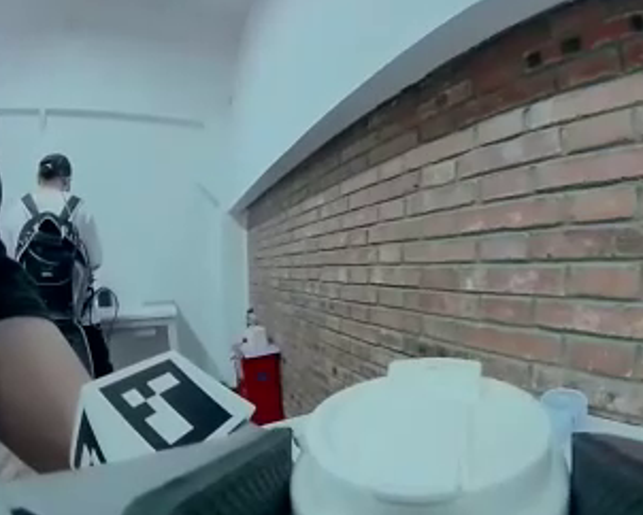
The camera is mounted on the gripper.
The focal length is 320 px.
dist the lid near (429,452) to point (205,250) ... 101.4 in
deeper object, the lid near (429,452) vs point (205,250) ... Point (205,250)
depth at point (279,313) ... 68.6 in
